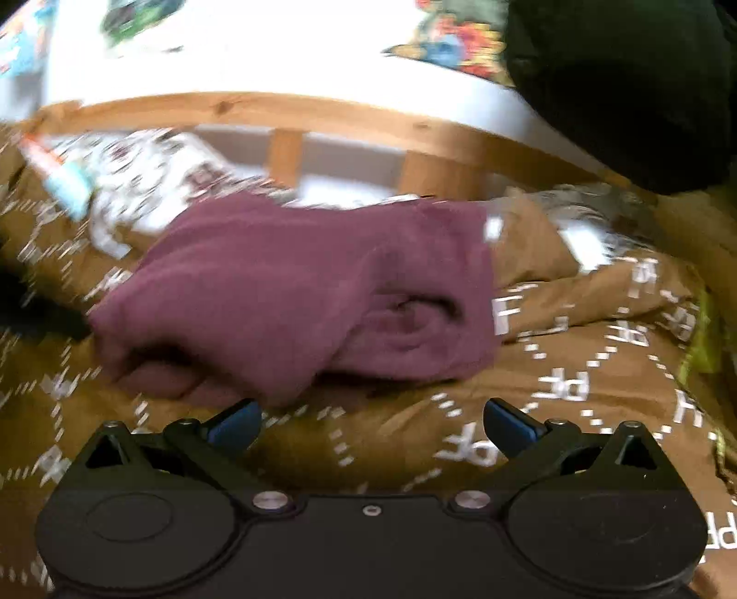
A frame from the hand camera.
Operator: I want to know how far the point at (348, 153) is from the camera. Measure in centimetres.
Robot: about 46.8 centimetres
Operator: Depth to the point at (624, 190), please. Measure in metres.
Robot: about 0.301 metres
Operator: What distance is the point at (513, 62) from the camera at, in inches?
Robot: about 8.2 inches
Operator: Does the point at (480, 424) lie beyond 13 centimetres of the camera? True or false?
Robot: true
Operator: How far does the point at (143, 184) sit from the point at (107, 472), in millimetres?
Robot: about 468 millimetres
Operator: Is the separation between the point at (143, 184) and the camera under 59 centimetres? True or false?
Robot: true
